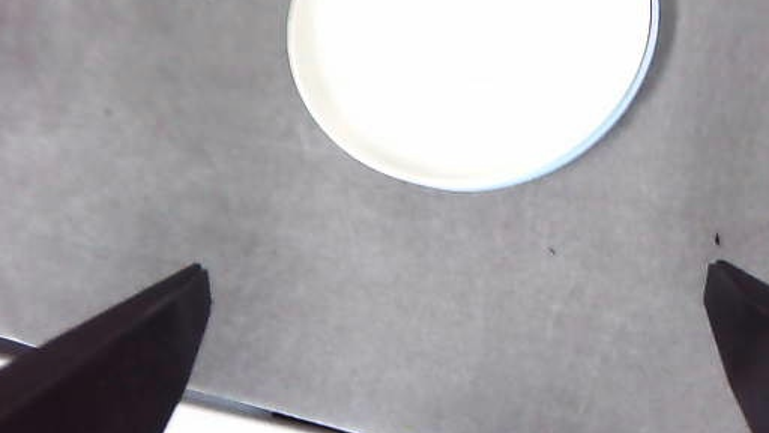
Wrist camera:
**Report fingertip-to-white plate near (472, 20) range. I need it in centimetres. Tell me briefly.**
It measures 30.2cm.

